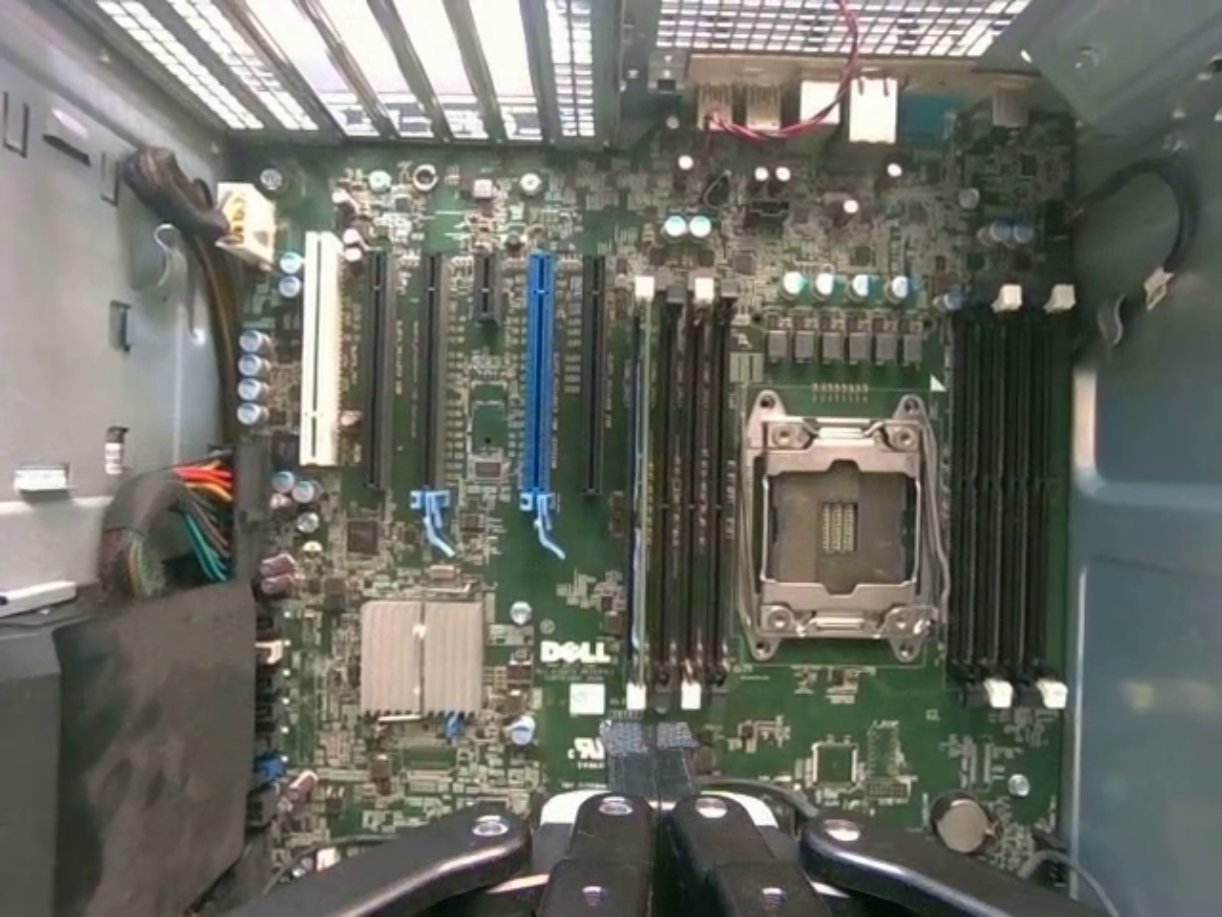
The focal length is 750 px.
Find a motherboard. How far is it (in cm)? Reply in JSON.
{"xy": [676, 428], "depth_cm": 29.0}
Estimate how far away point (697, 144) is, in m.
0.292
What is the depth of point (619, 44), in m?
0.220
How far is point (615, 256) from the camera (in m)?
0.293
